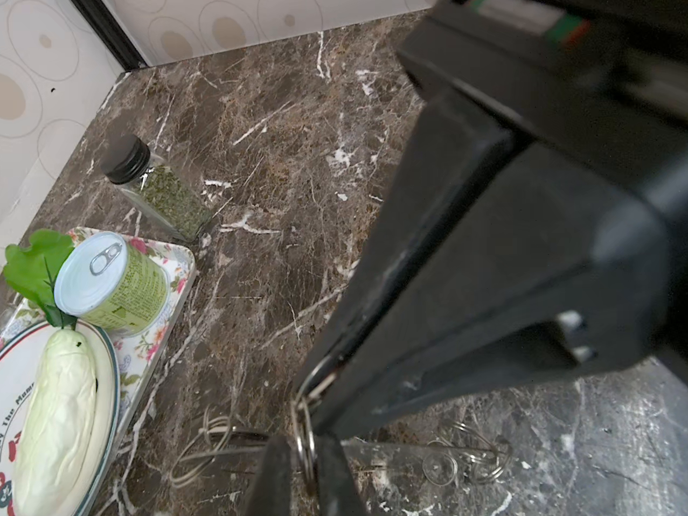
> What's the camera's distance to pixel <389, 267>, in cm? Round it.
8 cm.
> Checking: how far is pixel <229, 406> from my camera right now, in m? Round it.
0.28 m.
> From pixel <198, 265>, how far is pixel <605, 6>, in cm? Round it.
34 cm.
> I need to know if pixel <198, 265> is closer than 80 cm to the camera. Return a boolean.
True
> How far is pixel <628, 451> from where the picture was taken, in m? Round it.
0.22 m.
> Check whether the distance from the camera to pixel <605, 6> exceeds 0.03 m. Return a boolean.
True
